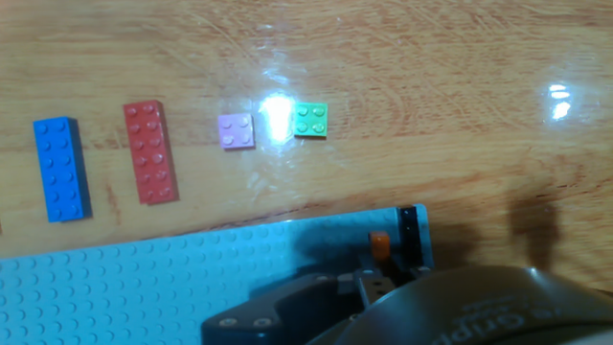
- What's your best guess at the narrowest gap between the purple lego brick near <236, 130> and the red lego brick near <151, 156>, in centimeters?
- about 2.4cm
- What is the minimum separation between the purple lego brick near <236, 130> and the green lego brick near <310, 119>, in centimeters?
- about 2.0cm
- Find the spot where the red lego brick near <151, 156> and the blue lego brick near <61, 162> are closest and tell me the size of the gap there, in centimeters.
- about 2.4cm
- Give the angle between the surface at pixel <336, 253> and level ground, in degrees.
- about 3 degrees
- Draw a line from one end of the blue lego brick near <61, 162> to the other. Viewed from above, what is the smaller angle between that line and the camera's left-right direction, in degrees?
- about 81 degrees
